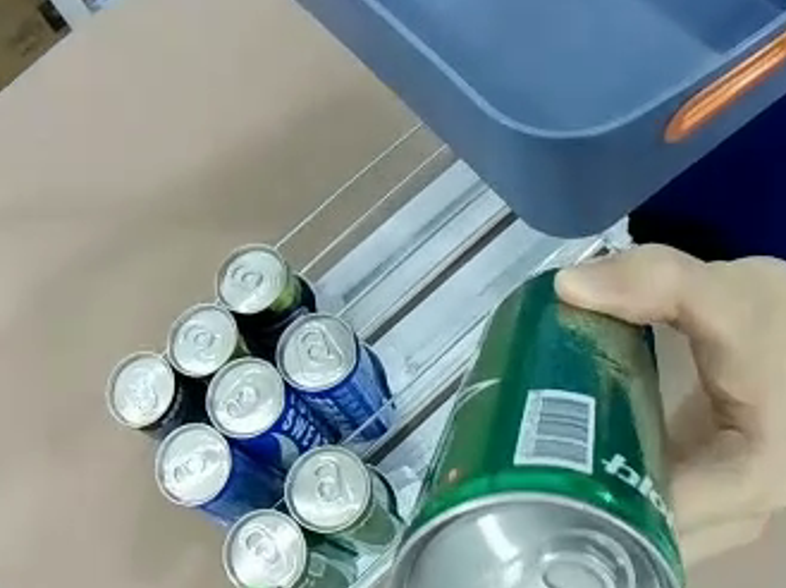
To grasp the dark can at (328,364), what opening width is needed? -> 2.0 in
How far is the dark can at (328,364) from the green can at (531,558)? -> 14.0 in
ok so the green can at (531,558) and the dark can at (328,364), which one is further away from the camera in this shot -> The dark can
